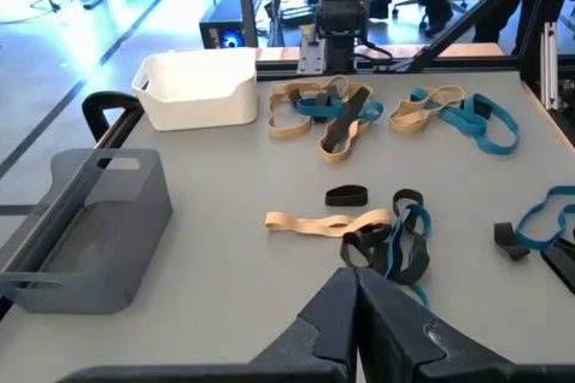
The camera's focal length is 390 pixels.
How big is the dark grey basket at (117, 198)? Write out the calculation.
Actual span ≈ 21.0 cm
Edge pixels: (23, 307), (158, 156)
Span in the image = √((158 - 23)² + (307 - 156)²) = 203 px
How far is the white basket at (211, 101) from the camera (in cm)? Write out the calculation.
Actual span ≈ 18.6 cm
Edge pixels: (136, 93), (255, 85)
Span in the image = √((255 - 136)² + (93 - 85)²) = 119 px
Distance from the camera = focal length · actual span / span in the image = 390 · 18.6 / 119 = 61.0 cm
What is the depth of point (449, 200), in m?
0.506
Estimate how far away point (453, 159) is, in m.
0.567
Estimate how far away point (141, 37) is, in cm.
327.5
